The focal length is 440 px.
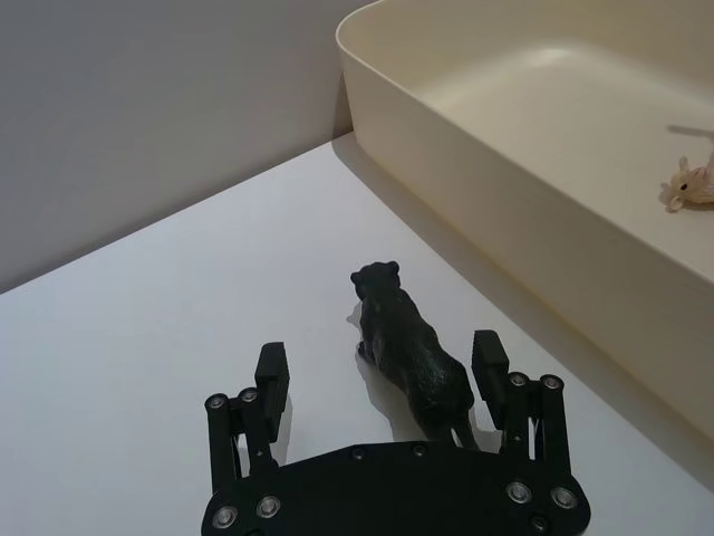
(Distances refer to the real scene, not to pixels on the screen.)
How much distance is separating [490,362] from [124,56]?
0.230 meters

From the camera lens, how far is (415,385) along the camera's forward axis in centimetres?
16.9

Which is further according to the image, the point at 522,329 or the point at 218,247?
the point at 218,247

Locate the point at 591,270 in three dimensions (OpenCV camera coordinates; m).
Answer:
(0.099, 0.000, 0.183)

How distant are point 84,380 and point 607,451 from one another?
255mm

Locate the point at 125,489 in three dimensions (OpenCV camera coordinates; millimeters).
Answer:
(-100, 96, 189)

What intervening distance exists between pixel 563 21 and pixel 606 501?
35.0 cm

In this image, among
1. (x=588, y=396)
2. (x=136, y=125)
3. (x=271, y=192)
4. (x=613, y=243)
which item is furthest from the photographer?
(x=271, y=192)

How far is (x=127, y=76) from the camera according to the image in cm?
23.1

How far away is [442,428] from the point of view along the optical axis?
0.167m

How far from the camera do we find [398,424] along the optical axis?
0.203 meters

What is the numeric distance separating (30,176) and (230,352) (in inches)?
5.67

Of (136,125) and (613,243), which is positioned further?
(136,125)

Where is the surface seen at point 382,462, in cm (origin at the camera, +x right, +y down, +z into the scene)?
(0.7, 5.2, 11.7)

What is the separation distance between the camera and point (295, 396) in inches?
8.45

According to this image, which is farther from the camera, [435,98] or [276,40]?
[435,98]

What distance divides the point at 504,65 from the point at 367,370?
267 mm

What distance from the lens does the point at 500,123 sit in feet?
1.024

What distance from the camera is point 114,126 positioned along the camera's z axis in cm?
24.5

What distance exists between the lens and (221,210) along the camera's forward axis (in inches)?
11.71

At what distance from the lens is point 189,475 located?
0.194 m

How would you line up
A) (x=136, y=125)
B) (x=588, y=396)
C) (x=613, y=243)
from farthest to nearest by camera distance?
(x=136, y=125) → (x=588, y=396) → (x=613, y=243)

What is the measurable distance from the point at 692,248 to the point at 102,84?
0.334 metres
